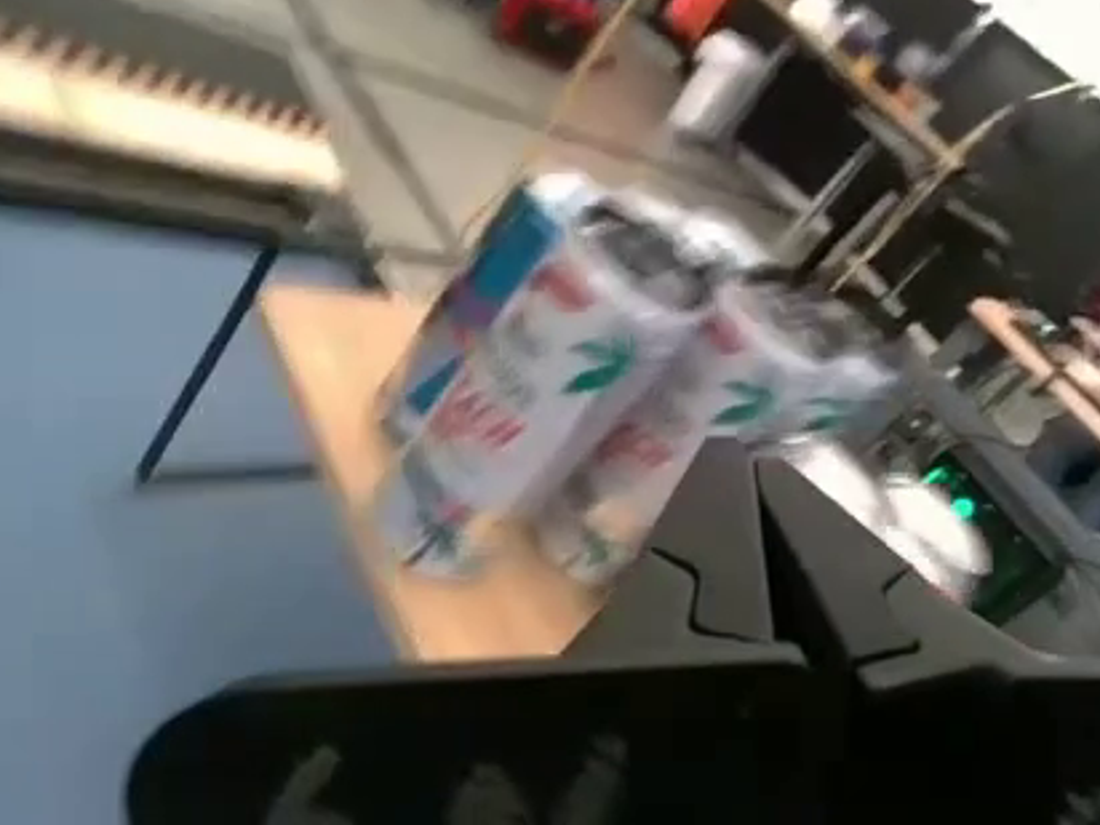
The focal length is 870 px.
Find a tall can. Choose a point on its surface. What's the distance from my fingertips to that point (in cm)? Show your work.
Where the fingertips would meet: pixel (764, 496), depth ≈ 10.9 cm
Tall can: pixel (604, 313), depth ≈ 28.4 cm
Ahead = object depth - fingertip depth = 28.4 - 10.9 = 17.5 cm
Right of the fingertips ≈ -3.5 cm
Down from the fingertips ≈ -3.0 cm
Distance = sqrt(ahead^2 + right^2 + down^2) = sqrt(17.5^2 + (-3.5)^2 + (-3.0)^2) = 18.1 cm
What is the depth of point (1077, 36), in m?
4.193
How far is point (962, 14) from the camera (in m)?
4.365
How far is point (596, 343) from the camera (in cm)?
28.6
